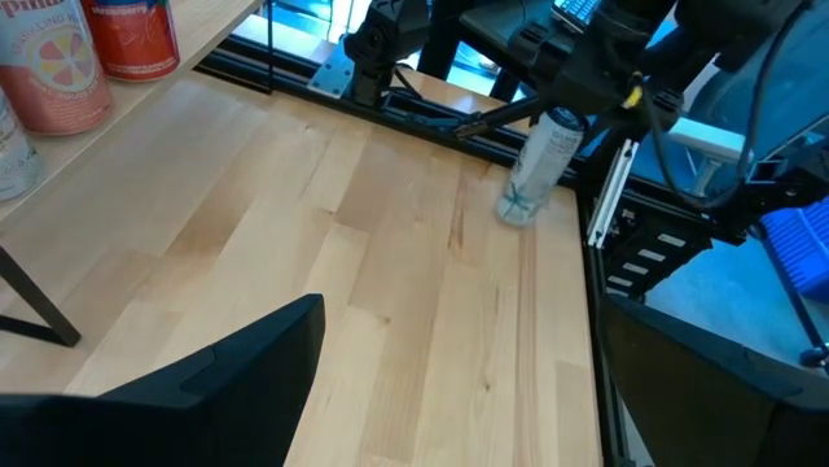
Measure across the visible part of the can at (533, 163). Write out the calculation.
True span ≈ 5.4 cm
Edge pixels: (520, 155), (558, 177)
Span in the image = √((558 - 520)² + (177 - 155)²) = 44 px
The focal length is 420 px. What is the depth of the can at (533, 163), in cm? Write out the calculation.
Distance from the camera = focal length × true span / span in the image = 420 × 5.4 / 44 = 51.5 cm
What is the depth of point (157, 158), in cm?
48.1
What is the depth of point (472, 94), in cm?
74.0
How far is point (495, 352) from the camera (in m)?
0.45
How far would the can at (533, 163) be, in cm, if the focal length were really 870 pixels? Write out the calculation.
Distance from the camera = focal length × true span / span in the image = 870 × 5.4 / 44 = 106.8 cm
